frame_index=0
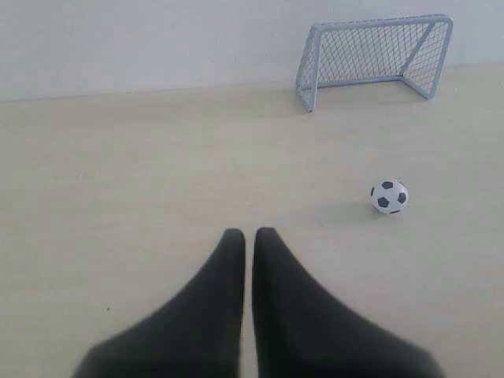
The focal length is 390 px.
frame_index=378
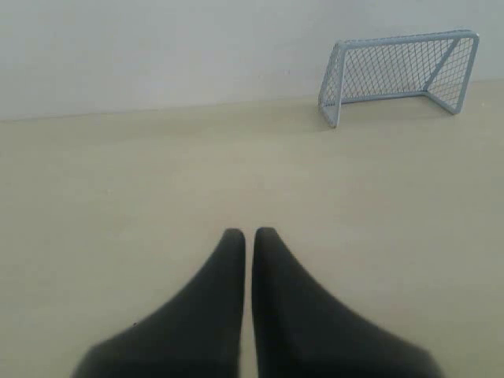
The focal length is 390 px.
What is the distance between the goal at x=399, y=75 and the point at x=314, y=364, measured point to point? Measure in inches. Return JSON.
{"result_in": 26.8}
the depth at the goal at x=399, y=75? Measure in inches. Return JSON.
{"result_in": 25.9}
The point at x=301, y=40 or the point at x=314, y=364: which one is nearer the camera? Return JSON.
{"result": "point at x=314, y=364"}
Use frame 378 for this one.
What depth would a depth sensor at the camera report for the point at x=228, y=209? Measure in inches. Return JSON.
{"result_in": 17.0}
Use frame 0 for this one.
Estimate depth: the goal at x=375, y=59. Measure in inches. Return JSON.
{"result_in": 25.9}
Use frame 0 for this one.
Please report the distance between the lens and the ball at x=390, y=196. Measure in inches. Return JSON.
{"result_in": 14.7}
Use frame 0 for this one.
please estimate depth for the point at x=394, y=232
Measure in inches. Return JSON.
{"result_in": 14.6}
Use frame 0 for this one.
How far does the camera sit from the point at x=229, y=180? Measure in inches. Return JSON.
{"result_in": 17.6}
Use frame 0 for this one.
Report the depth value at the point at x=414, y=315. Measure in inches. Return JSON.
{"result_in": 11.7}
